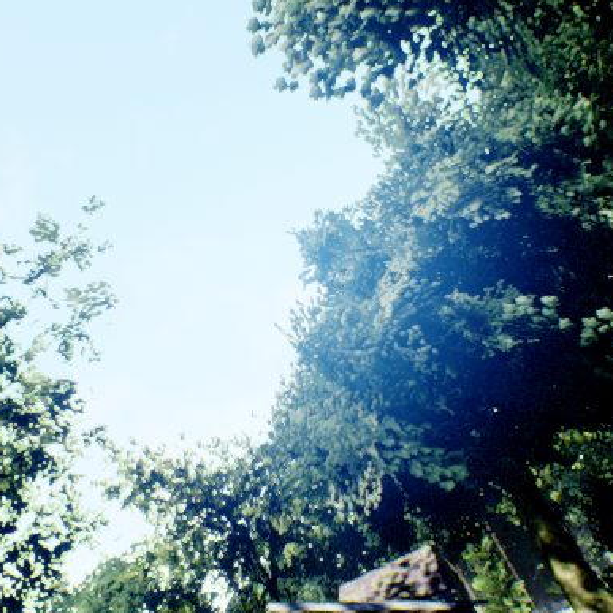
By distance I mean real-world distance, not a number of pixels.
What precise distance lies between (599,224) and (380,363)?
12.4 metres

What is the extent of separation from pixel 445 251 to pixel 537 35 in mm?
17345

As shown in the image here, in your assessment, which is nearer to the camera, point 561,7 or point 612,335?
point 561,7

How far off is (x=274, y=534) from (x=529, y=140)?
34.0 metres

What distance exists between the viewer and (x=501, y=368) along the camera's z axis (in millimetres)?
21185

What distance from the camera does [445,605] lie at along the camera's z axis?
61.0 feet

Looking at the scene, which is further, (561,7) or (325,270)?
(325,270)

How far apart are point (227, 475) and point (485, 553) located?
191 ft

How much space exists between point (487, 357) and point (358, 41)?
670 inches

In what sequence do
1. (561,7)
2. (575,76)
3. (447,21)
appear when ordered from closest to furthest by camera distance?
(561,7)
(447,21)
(575,76)

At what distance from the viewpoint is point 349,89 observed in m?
9.33

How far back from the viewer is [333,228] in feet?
106

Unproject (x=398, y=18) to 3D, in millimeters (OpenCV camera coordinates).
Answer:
(1626, -5197, 8947)

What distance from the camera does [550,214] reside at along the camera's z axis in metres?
23.1

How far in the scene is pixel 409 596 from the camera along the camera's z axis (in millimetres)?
54393

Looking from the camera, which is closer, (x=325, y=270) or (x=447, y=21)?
(x=447, y=21)

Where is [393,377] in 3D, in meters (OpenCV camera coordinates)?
(3.70, 3.01, 22.93)

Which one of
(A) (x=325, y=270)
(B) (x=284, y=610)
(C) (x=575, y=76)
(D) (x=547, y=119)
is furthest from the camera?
(A) (x=325, y=270)

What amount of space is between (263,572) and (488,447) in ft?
79.4

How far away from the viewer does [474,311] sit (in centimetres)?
2098

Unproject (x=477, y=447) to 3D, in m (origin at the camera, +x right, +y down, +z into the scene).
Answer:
(7.05, 5.80, 22.61)

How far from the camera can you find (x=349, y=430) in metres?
27.3

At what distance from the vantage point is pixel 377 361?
2114cm
